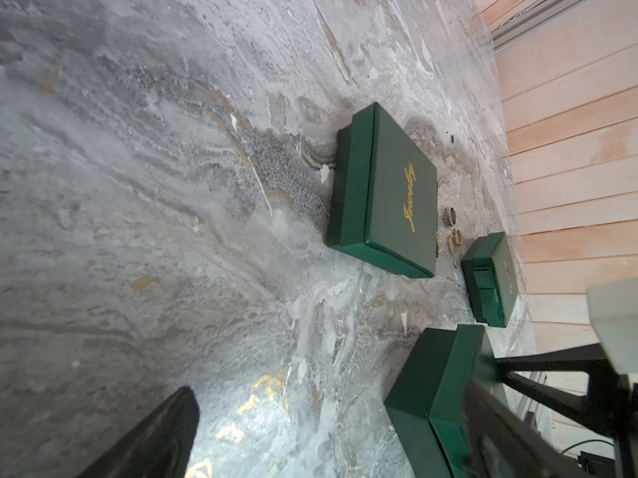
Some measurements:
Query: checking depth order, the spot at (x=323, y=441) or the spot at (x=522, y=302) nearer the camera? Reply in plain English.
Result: Should be the spot at (x=323, y=441).
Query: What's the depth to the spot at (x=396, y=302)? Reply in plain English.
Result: I'd say 21.1 centimetres.
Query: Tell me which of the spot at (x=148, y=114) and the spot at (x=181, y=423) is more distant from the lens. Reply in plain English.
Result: The spot at (x=148, y=114) is more distant.
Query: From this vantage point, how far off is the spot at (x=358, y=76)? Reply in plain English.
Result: About 21.2 centimetres from the camera.
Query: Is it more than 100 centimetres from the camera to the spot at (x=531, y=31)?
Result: nope
